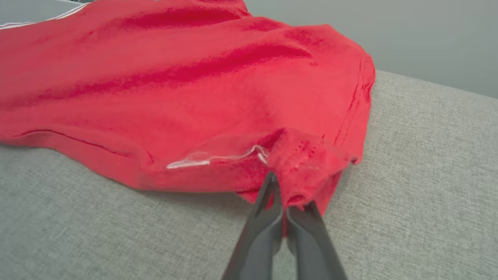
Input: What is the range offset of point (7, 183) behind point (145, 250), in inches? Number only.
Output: 1.4
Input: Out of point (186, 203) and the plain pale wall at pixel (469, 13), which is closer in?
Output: point (186, 203)
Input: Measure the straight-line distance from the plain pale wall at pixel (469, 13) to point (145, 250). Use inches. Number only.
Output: 17.9
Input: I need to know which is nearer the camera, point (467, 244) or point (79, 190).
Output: point (467, 244)
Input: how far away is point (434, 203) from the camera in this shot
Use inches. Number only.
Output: 5.9
